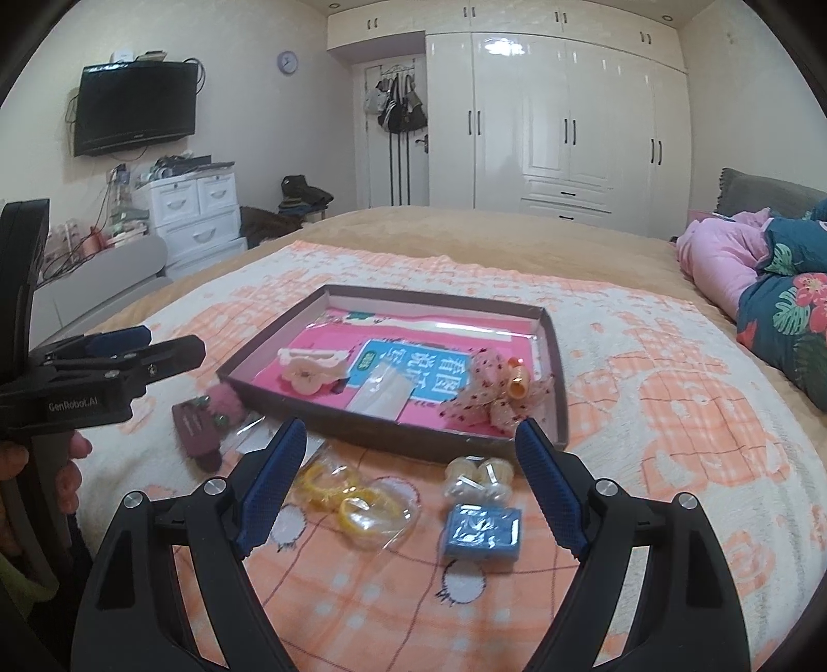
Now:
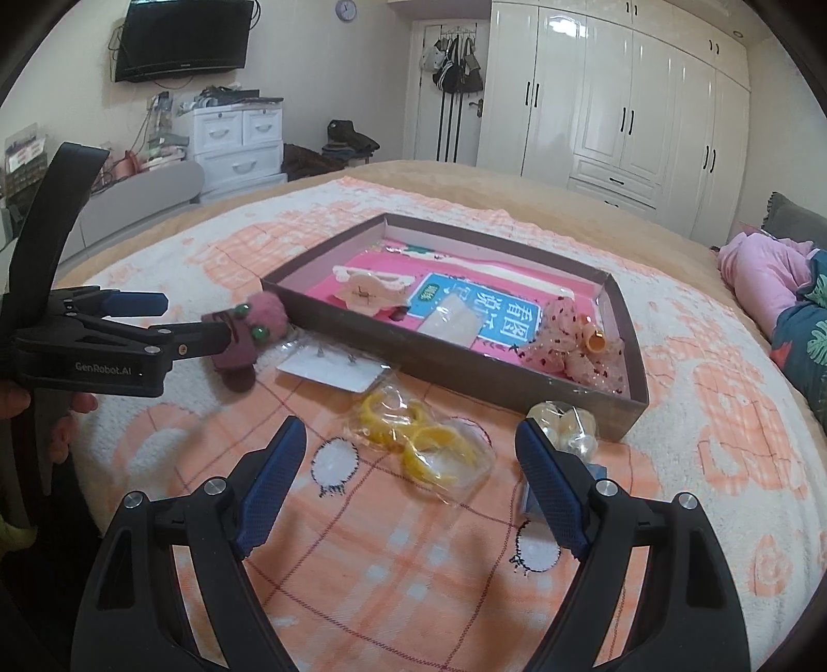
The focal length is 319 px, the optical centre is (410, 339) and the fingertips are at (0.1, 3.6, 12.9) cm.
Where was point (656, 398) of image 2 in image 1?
[594, 426]
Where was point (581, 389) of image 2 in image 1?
[498, 440]
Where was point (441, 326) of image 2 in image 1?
[371, 397]
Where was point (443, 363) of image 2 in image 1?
[372, 432]
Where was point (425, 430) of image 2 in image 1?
[353, 494]
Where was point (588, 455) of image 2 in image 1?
[502, 501]
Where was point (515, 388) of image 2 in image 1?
[440, 445]
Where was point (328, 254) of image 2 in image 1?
[274, 336]
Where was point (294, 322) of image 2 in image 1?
[249, 406]
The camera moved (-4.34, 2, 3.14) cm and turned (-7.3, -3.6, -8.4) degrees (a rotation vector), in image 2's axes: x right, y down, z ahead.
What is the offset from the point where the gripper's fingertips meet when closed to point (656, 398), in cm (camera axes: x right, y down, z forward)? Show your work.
In image 1: (594, 426)
Lens distortion: too large to triangulate
Estimated depth ≈ 20.8 cm
Right of the camera ≈ 21.0 cm
Down from the camera ≈ 5.1 cm
From the fingertips = (right, down, depth) - fingertips = (21.0, 5.1, 20.8) - (0.1, 3.6, 12.9) = (20.9, 1.5, 7.9) cm
Between the fingers? no
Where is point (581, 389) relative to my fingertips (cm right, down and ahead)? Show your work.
In image 1: (498, 440)
Lens distortion: too large to triangulate
Estimated depth ≈ 17.1 cm
Right of the camera ≈ 10.3 cm
Down from the camera ≈ 3.0 cm
From the fingertips = (right, down, depth) - fingertips = (10.3, 3.0, 17.1) - (0.1, 3.6, 12.9) = (10.2, -0.6, 4.2) cm
Between the fingers? no
